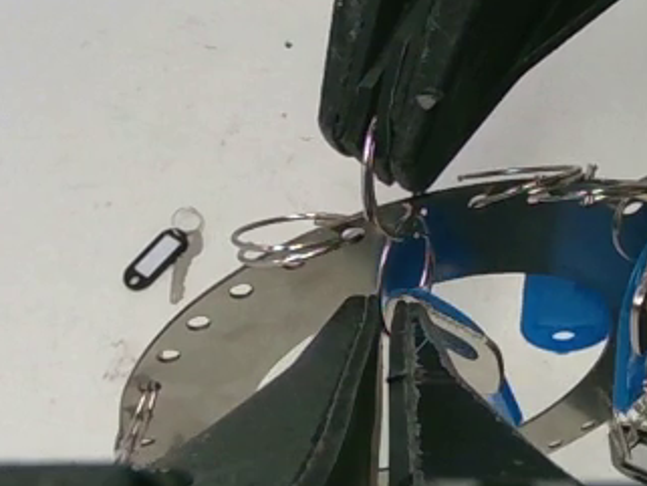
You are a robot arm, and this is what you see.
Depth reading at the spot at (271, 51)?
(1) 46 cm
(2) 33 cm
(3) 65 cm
3
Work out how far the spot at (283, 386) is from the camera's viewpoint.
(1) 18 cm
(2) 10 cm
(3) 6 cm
2
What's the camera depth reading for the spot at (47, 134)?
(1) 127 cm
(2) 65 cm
2
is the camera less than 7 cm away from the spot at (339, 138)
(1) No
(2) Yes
1
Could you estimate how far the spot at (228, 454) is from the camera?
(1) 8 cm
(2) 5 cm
1
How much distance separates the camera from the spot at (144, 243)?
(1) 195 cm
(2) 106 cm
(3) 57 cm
3
